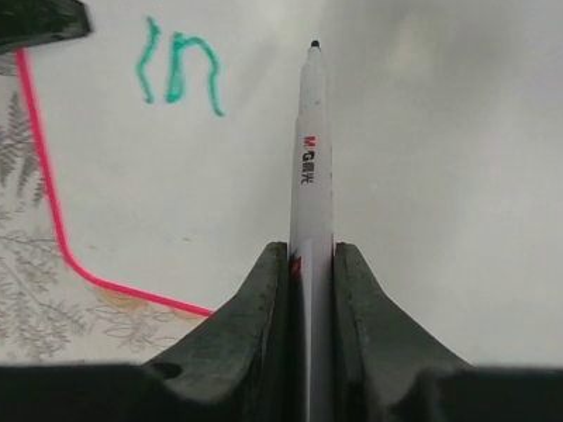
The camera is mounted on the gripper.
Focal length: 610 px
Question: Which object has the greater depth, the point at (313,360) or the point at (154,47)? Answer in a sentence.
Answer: Depth comparison of the point at (313,360) and the point at (154,47): the farther is the point at (154,47).

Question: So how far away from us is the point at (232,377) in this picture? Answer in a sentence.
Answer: The depth of the point at (232,377) is 7.3 cm.

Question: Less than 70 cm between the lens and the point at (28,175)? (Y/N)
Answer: Y

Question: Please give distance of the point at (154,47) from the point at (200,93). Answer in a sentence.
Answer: The Euclidean distance from the point at (154,47) to the point at (200,93) measures 2.6 cm.

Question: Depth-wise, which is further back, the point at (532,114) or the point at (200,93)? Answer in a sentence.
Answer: Comparing the point at (532,114) with the point at (200,93), the object at greater depth is the point at (200,93).

